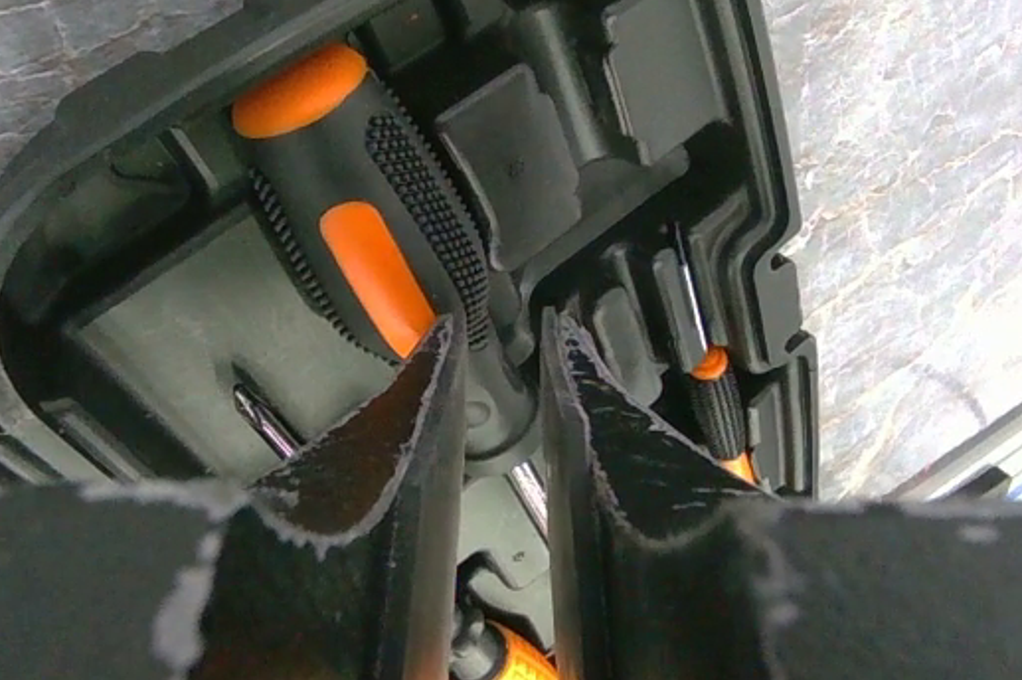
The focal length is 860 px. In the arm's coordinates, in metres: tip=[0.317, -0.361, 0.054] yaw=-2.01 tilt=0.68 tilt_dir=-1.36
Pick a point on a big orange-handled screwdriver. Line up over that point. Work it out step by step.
Big orange-handled screwdriver: pixel (362, 210)
Spot straight below the gripper: (393, 231)
Error right in the picture ~ -0.019 m
Error up in the picture ~ 0.024 m
Picture right, in the arm's axes = (cos(yaw), sin(yaw)) = (cos(-2.01), sin(-2.01)) = (-0.425, -0.905)
Picture up, in the arm's axes = (-sin(yaw), cos(yaw)) = (0.905, -0.425)
Move = error right * picture right + error up * picture up = -0.019 * (-0.425, -0.905) + 0.024 * (0.905, -0.425) = (0.030, 0.007) m
New position = tip + move = (0.317, -0.361) + (0.030, 0.007) = (0.347, -0.354) m
Length of the move = sqrt(0.030**2 + 0.007**2) = 0.031 m
Lined up before the move (within 0.02 m)? 0.031 >= 0.02, so no
